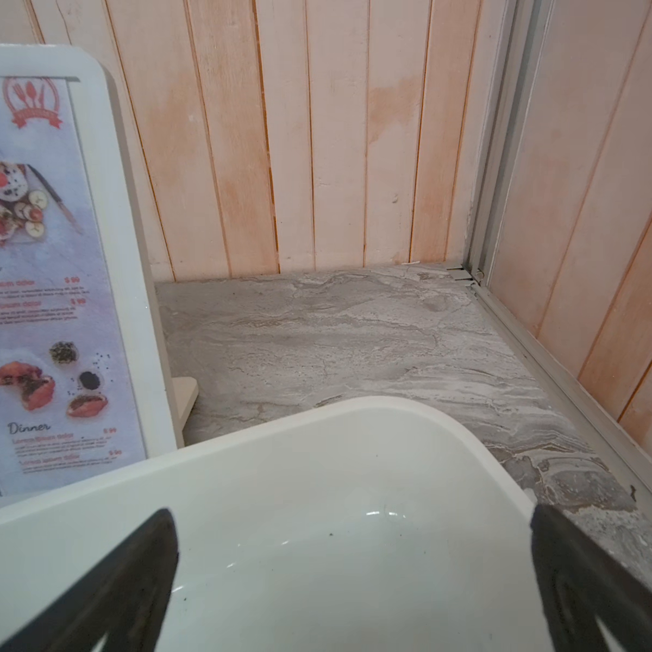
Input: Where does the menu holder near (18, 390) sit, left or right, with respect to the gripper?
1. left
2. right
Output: 1
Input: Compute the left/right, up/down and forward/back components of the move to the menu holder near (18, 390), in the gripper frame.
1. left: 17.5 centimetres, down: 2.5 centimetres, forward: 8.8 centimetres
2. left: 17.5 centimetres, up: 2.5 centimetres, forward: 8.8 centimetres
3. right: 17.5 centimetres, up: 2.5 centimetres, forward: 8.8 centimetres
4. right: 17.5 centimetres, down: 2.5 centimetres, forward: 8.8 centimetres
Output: 1
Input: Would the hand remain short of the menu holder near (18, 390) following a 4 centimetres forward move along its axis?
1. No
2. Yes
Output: 2
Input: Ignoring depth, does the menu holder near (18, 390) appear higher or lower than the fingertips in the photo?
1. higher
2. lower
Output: 1
